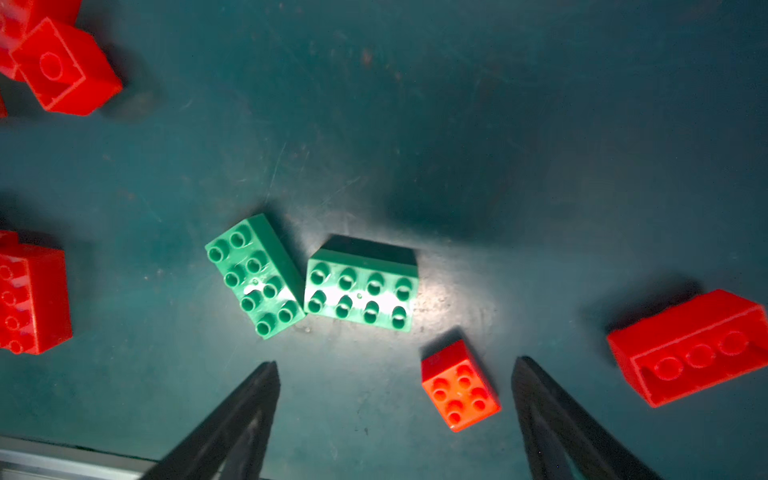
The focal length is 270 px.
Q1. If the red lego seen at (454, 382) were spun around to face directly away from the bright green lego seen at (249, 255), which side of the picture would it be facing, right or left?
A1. right

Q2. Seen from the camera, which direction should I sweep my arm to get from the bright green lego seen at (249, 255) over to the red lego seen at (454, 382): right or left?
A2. right

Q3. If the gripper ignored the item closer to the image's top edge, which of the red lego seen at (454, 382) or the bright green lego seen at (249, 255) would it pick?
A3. the red lego

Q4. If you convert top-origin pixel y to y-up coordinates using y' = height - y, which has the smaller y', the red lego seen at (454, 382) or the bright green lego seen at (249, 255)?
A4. the red lego

